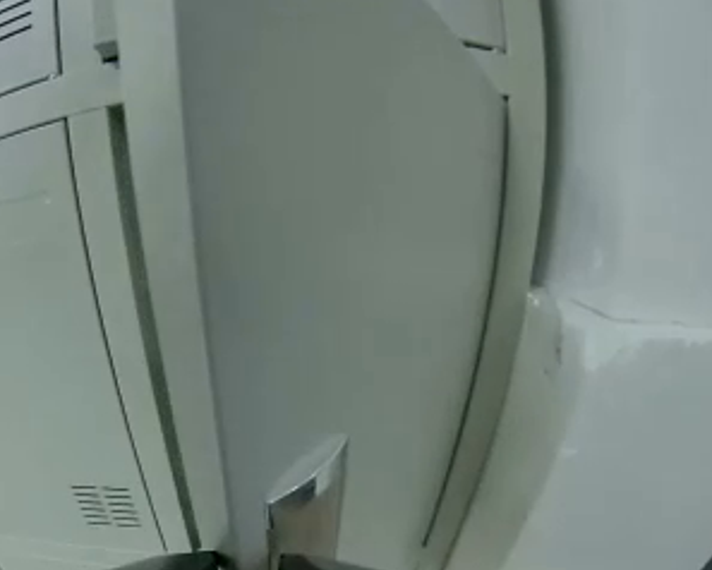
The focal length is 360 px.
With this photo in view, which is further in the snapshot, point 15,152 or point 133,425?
point 133,425

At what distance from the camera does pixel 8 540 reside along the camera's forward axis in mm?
231

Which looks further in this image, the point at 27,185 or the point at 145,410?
the point at 145,410

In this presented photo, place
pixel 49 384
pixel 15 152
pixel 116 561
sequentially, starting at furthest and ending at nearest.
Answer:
pixel 116 561
pixel 49 384
pixel 15 152

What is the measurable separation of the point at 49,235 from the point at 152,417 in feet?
0.545

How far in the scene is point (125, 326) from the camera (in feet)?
0.758

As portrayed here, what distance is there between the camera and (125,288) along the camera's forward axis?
226mm

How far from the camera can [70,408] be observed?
0.230 m

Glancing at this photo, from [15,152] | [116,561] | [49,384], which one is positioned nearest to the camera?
[15,152]

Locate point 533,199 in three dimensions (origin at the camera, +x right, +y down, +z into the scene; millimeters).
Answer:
(121, -61, 255)

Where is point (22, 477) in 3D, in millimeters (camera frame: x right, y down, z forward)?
(-331, 180, 227)

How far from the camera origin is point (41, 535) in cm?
24.1

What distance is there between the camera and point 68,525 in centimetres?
24.7

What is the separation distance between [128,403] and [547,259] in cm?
34.8

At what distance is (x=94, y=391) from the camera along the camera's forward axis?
9.19 inches

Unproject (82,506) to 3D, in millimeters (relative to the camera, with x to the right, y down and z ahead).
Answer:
(-270, 215, 247)

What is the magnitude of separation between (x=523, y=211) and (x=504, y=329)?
0.085m

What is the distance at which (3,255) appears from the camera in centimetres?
19.7

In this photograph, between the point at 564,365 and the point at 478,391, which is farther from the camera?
the point at 478,391

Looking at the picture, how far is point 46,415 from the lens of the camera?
22.5cm

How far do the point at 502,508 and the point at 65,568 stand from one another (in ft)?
1.664

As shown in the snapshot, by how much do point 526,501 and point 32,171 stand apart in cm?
44.8

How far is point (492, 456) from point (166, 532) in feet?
1.076
